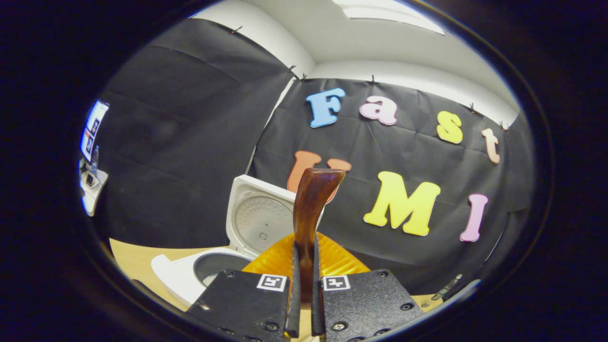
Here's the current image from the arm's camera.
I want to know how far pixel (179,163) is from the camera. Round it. About 65 cm.
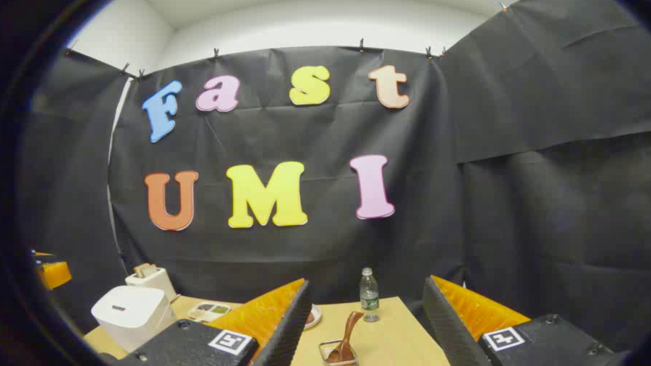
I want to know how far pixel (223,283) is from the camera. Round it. About 93 cm.
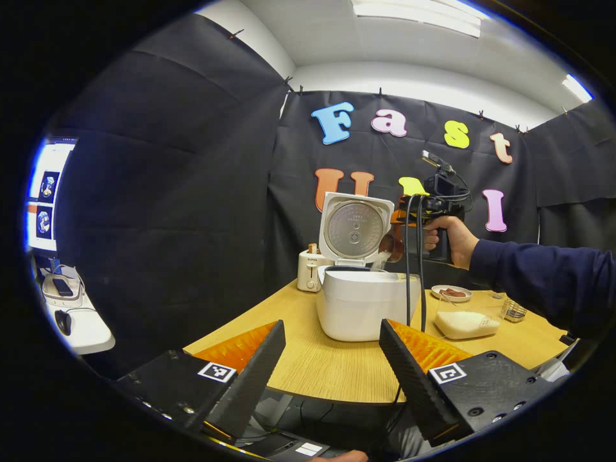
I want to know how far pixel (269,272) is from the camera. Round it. About 111 cm.
